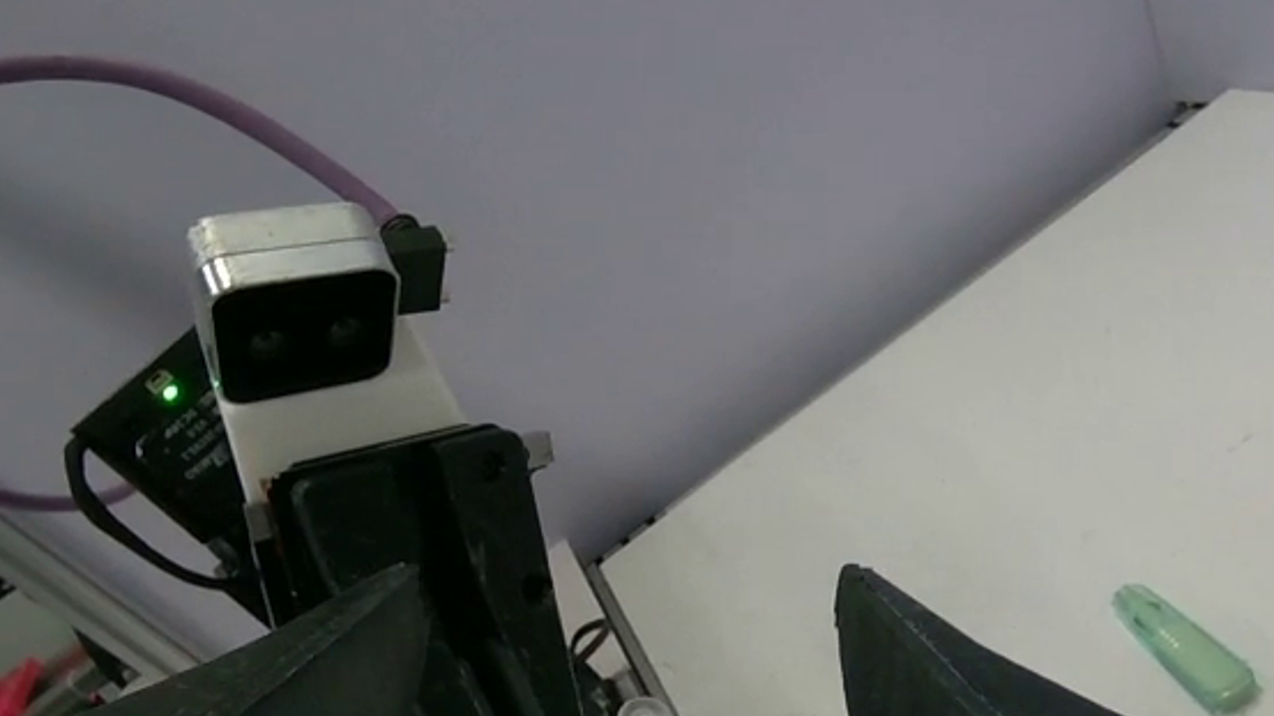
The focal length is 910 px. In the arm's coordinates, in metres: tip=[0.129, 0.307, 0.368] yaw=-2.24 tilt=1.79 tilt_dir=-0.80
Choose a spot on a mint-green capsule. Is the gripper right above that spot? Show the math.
Mint-green capsule: at (1212, 675)
Spot straight below the gripper: below the picture
Error right in the picture ≈ 0.111 m
Error up in the picture ≈ 0.187 m
Picture right, in the arm's axes = (cos(yaw), sin(yaw)) = (cos(-2.24), sin(-2.24)) = (-0.620, -0.784)
Picture up, in the arm's axes = (-sin(yaw), cos(yaw)) = (0.784, -0.620)
Move = error right × picture right + error up × picture up = 0.111 × (-0.620, -0.784) + 0.187 × (0.784, -0.620) = (0.078, -0.203) m
Target = tip + move = (0.129, 0.307) + (0.078, -0.203) = (0.207, 0.104) m
Distance to move = √(0.078² + (-0.203)²) = 0.217 m
Lined up (within 0.02 m)? 0.217 ≥ 0.02, so no
